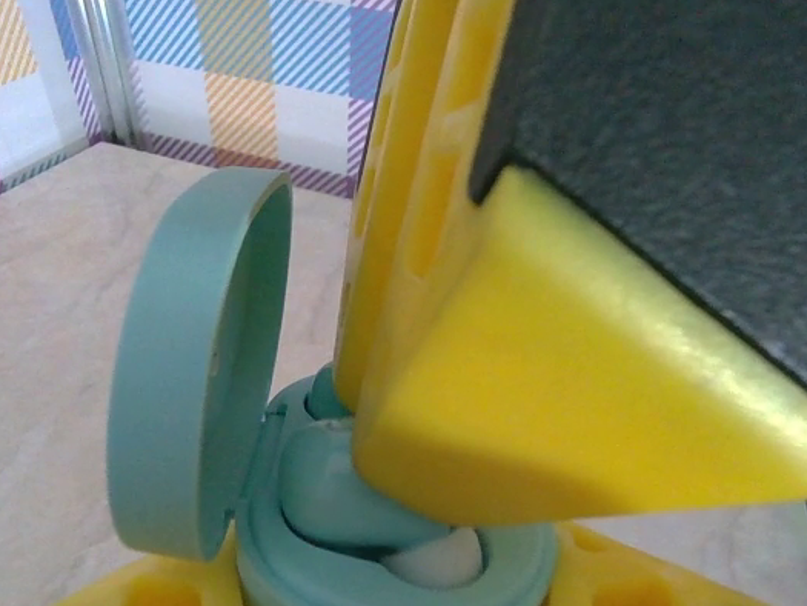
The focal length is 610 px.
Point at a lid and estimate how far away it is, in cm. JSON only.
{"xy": [197, 348], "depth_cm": 4.7}
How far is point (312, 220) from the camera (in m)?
0.58
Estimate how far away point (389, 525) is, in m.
0.06
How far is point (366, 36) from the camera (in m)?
0.59
